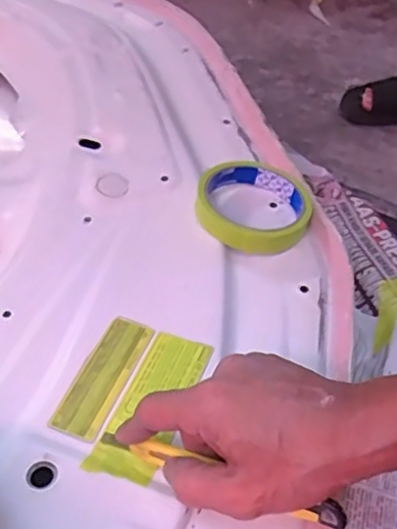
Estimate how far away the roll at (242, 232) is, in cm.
48.6
